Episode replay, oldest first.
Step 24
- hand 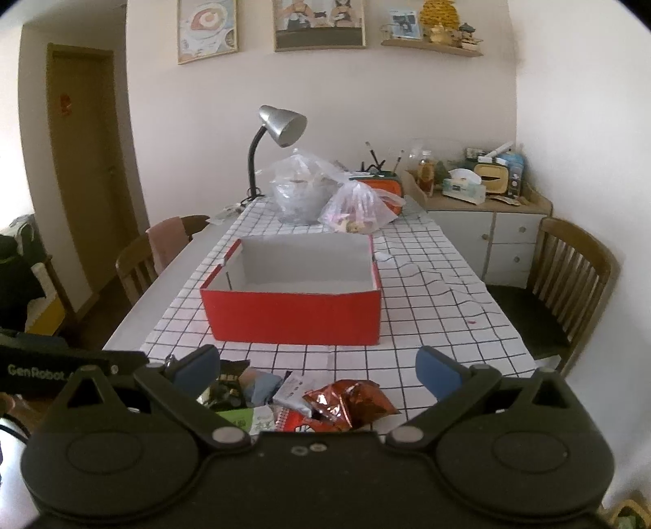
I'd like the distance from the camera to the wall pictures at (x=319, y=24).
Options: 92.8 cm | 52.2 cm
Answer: 92.8 cm
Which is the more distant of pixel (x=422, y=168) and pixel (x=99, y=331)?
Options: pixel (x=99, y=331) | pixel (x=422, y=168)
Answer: pixel (x=99, y=331)
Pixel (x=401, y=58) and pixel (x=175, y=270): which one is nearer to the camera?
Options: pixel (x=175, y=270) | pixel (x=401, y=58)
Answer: pixel (x=175, y=270)
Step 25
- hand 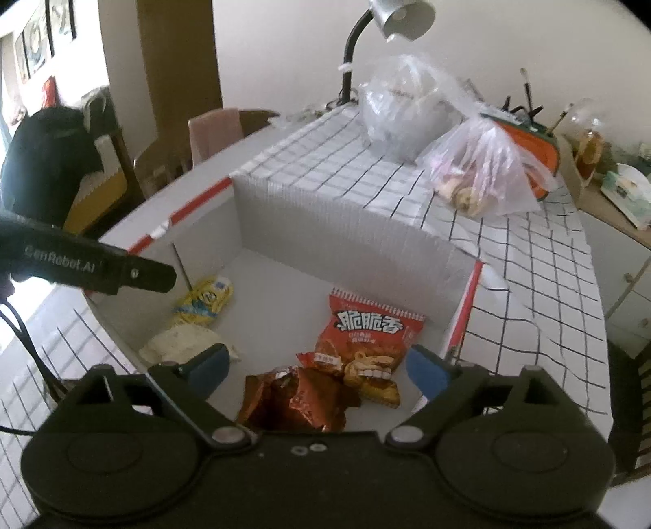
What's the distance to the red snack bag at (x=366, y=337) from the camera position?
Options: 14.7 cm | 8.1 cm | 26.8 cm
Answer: 26.8 cm
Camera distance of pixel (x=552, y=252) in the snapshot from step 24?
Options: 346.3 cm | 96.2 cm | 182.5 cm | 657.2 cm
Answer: 96.2 cm
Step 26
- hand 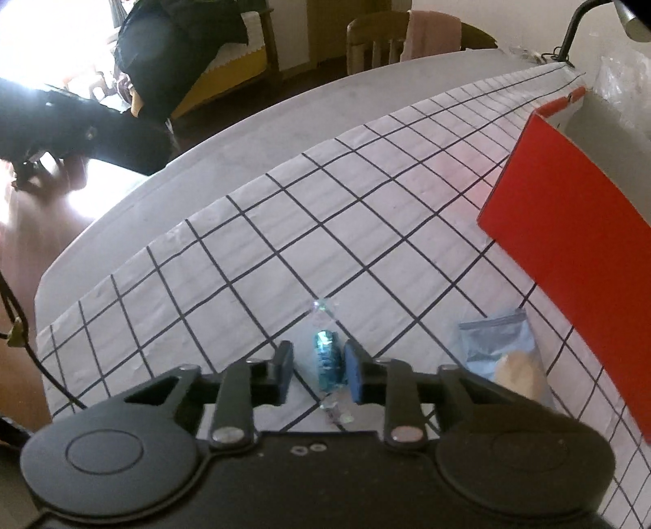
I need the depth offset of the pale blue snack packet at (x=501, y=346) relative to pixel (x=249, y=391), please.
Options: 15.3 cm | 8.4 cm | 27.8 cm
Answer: 8.4 cm
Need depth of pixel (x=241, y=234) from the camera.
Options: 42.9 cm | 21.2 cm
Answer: 21.2 cm
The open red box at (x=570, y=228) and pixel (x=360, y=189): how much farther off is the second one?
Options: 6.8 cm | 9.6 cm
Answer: 9.6 cm
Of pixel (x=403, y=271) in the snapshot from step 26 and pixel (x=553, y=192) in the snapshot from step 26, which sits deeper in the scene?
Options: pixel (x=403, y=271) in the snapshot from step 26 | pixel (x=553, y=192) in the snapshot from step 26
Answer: pixel (x=403, y=271) in the snapshot from step 26
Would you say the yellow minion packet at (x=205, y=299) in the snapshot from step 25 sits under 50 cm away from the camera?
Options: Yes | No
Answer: Yes
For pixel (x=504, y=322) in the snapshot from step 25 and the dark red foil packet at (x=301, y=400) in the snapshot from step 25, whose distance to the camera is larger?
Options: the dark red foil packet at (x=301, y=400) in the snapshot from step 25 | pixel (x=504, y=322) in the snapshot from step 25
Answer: pixel (x=504, y=322) in the snapshot from step 25
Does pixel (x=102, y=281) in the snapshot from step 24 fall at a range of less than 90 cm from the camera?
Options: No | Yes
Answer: No
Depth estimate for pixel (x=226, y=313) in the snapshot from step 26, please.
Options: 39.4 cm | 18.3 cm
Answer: 18.3 cm
